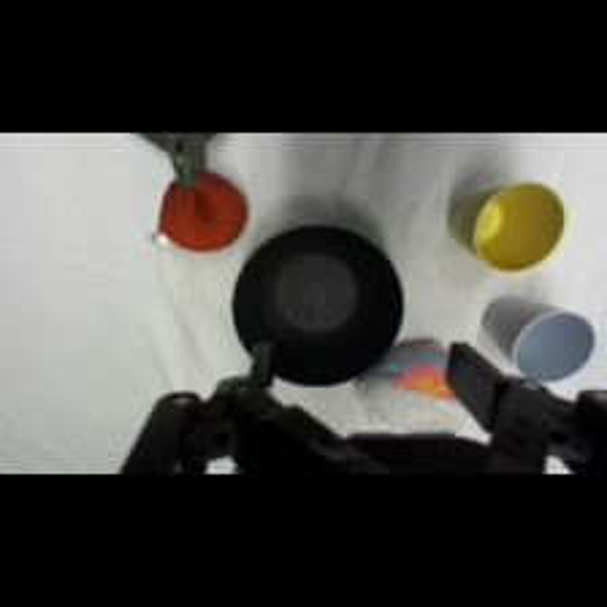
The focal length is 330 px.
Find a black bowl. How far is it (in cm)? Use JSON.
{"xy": [329, 304], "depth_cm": 39.5}
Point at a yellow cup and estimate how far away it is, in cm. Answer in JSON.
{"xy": [516, 228], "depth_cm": 33.6}
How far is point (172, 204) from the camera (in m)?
0.311
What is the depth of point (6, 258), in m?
0.387
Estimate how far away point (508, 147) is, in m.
0.344
